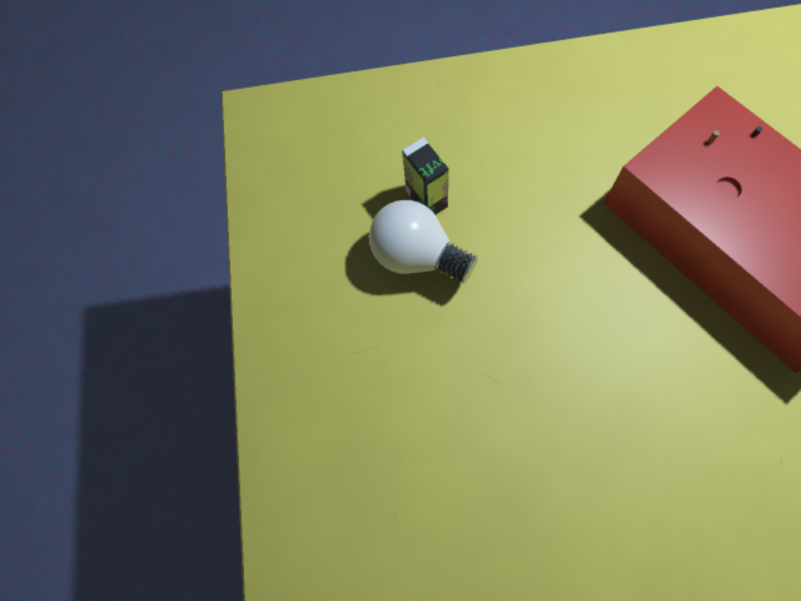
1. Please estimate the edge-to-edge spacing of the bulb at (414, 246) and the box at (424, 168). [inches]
0.2
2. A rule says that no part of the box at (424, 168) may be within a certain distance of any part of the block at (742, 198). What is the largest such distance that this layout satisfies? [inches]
5.3
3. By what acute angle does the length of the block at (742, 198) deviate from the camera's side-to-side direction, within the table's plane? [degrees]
49
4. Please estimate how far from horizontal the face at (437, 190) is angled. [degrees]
90
